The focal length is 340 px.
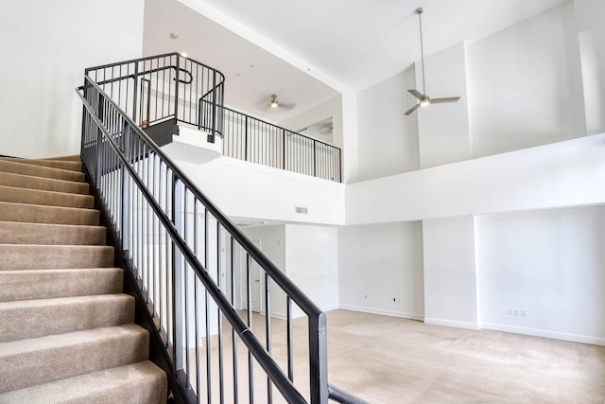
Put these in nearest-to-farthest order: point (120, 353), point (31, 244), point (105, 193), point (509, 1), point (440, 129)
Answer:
point (120, 353) → point (31, 244) → point (105, 193) → point (509, 1) → point (440, 129)

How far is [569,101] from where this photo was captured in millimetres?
6461

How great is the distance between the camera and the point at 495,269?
719cm

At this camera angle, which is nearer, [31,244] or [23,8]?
[31,244]

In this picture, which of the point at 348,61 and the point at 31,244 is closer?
the point at 31,244

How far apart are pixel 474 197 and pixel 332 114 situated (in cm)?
504

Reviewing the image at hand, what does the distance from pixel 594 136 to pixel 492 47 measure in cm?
335

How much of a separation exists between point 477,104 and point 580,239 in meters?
3.48

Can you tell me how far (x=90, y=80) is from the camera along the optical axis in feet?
13.5

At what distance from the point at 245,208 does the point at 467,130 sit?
5.25 m

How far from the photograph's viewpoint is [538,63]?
693 cm

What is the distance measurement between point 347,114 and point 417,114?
2.19m

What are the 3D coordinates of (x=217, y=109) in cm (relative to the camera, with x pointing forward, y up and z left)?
(561, 154, 141)

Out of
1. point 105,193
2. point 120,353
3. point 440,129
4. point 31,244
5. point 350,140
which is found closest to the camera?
point 120,353

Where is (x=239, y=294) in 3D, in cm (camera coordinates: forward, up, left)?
(1078, -296, 201)

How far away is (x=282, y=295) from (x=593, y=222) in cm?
698

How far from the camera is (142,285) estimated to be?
2391 mm

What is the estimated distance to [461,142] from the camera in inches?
303

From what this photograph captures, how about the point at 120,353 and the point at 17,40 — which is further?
the point at 17,40

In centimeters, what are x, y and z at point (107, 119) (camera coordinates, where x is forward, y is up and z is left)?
(402, 98, 233)

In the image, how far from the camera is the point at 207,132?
4914 mm

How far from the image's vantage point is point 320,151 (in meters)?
10.8

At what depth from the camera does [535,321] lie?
21.8 feet
